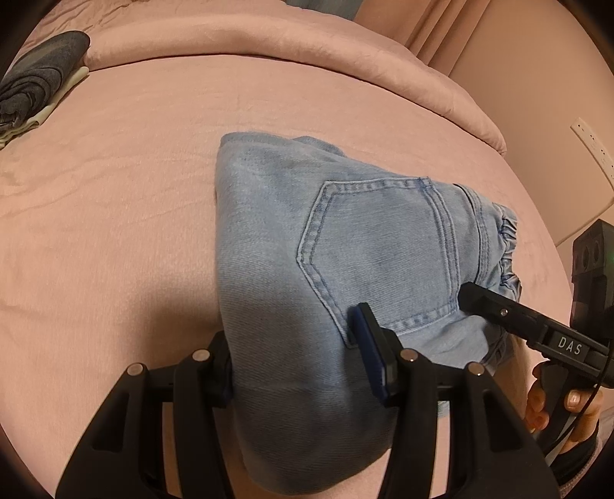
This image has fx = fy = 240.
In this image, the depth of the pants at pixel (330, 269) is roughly five inches.
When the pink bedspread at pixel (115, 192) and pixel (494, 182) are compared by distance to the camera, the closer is the pink bedspread at pixel (115, 192).
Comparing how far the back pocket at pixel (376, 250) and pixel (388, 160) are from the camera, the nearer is the back pocket at pixel (376, 250).
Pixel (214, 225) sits five inches from the camera.
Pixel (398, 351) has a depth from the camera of three inches.
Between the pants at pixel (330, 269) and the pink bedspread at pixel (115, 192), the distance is six inches.
